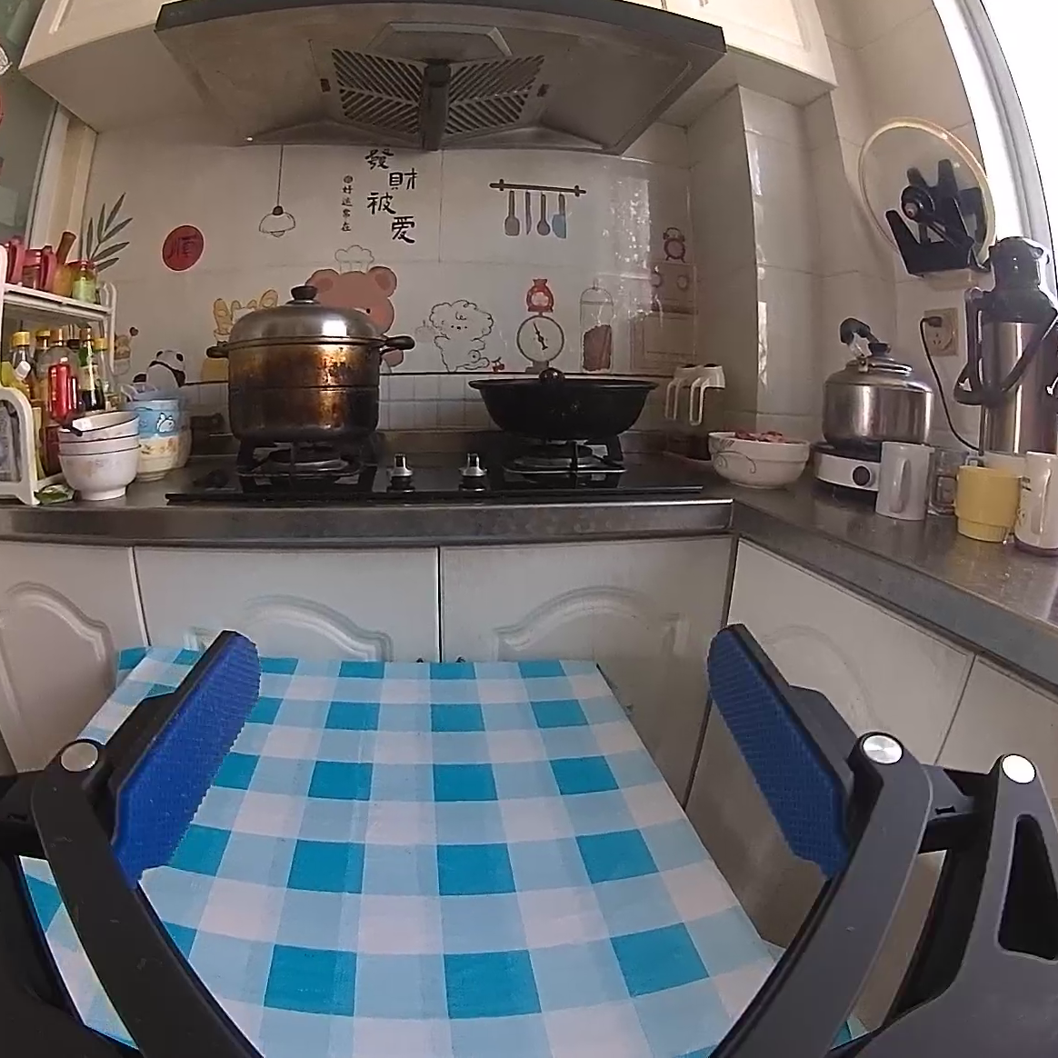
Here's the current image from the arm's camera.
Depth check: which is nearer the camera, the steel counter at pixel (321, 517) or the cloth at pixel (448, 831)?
It looks like the cloth is nearer.
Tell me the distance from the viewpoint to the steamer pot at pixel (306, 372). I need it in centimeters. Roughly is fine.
It's about 77 cm away.
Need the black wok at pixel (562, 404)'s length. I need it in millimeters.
About 254 mm.
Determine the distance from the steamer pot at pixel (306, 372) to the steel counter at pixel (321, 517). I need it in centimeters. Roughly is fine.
Close to 26 cm.
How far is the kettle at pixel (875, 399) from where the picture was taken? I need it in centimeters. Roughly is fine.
It's about 69 cm away.
